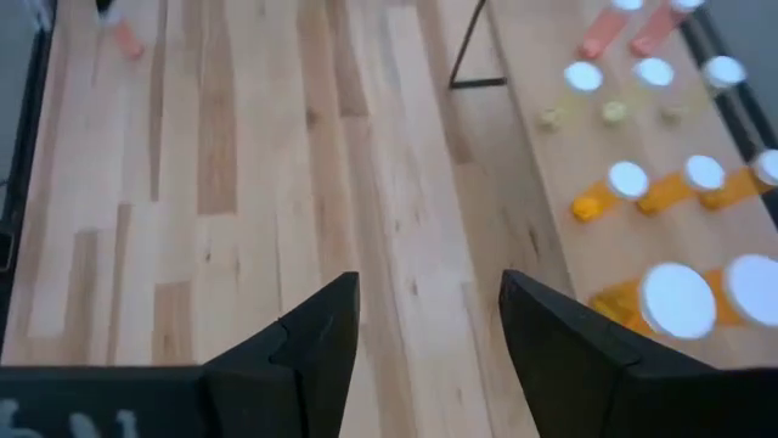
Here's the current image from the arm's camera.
I'm teleoperating. How do I nudge the gripper in its own frame to get to the white cap seen at (676, 293)? A rough figure will do. Answer: 16 cm right, 7 cm down, 11 cm forward
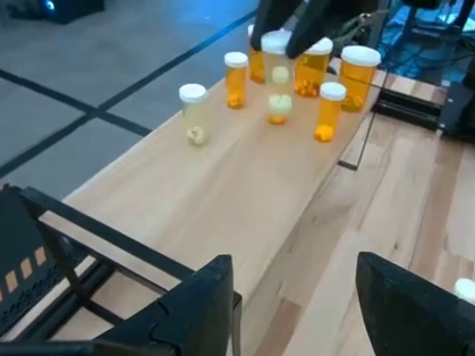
I'm teleoperating. How do I nudge the gripper in its own frame to get to the white cap seen at (362, 56)? A rough figure will do. Answer: 11 cm right, 7 cm up, 36 cm forward
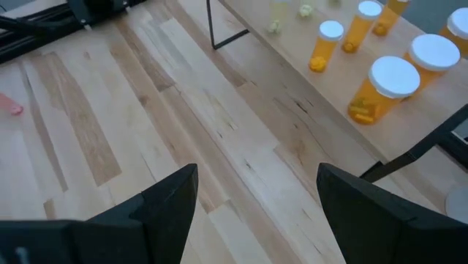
I'm teleoperating. How do I nudge the gripper in its own frame to get to the white cap seen at (393, 75)? A rough figure will do. Answer: 14 cm right, 3 cm up, 13 cm forward
